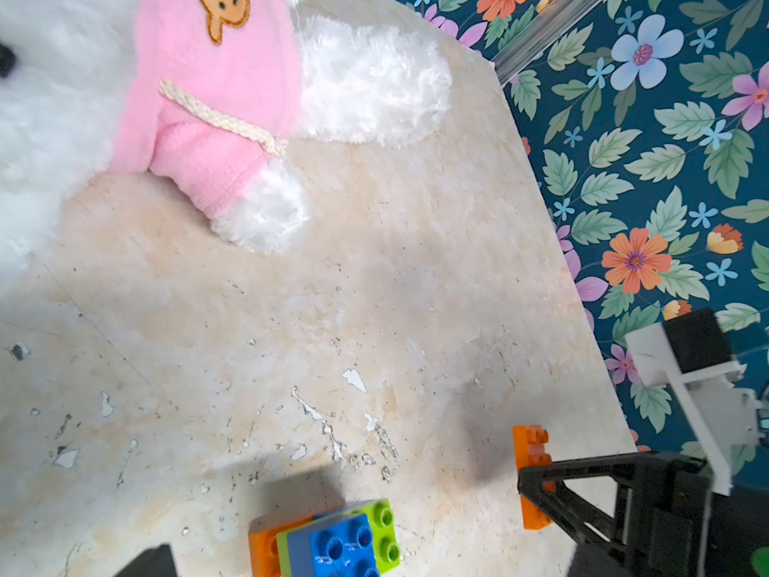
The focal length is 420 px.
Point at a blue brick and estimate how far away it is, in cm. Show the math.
Location: (334, 569)
Edges: (290, 576), (375, 560)
Apparent size = sqrt((375 - 290)^2 + (576 - 560)^2) = 86 px
True size: about 3.7 cm
Distance from the camera = focal length * true size / apparent size = 420 * 3.7 / 86 = 18.1 cm
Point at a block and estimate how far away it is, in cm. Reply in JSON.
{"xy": [263, 540], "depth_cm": 20.9}
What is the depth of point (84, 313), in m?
0.196
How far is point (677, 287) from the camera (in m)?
0.614
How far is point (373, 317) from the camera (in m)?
0.322
